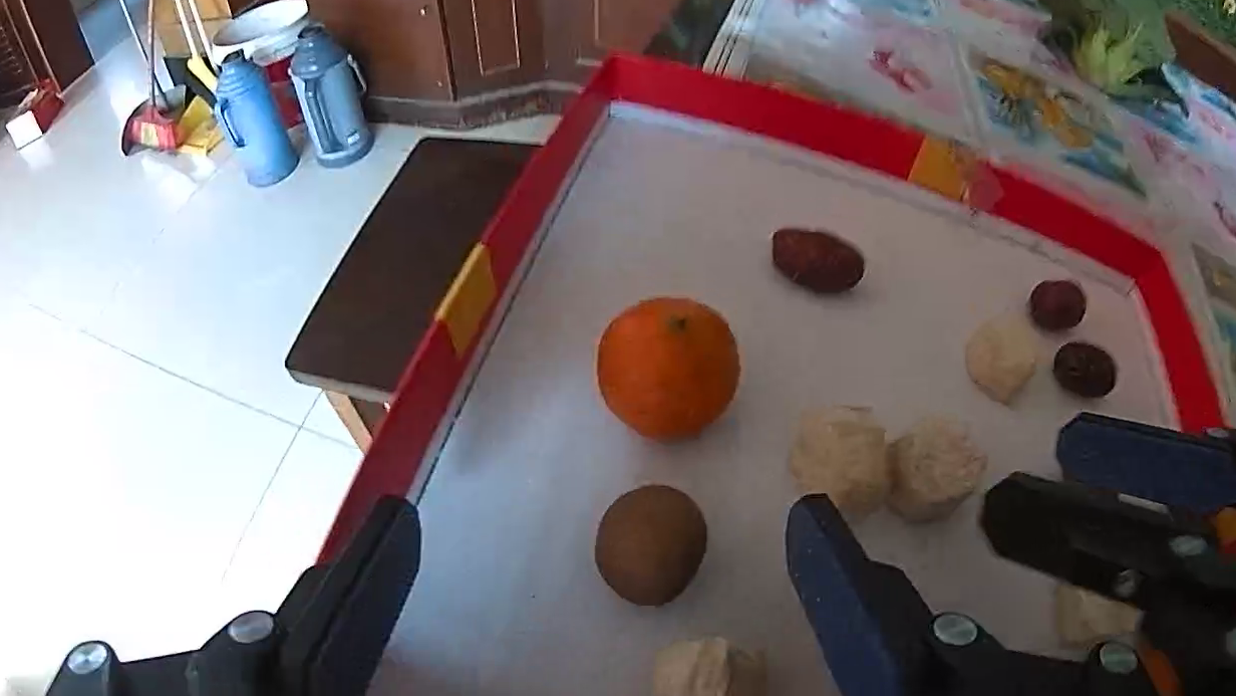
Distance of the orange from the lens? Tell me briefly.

Depth: 13.3 cm.

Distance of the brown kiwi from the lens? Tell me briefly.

Depth: 11.9 cm.

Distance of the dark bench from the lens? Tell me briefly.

Depth: 57.7 cm.

